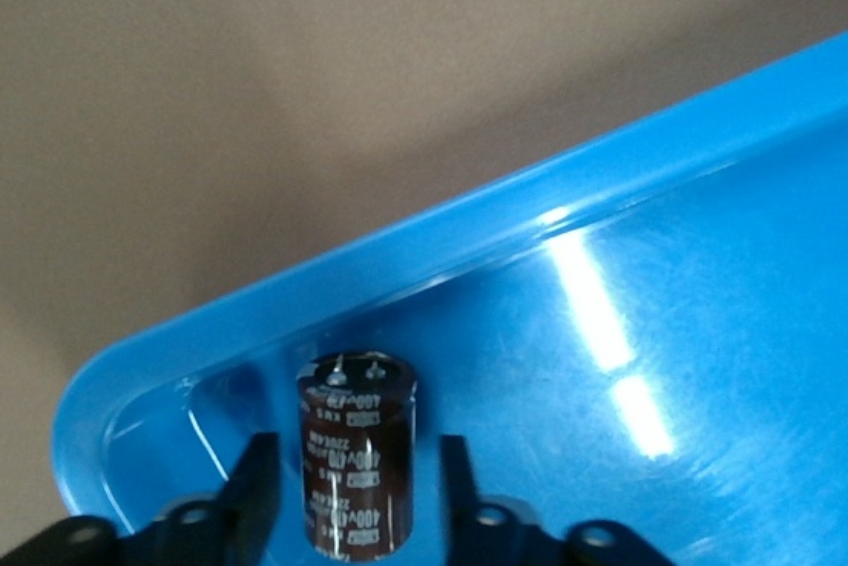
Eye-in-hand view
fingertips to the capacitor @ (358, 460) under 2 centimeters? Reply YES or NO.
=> NO
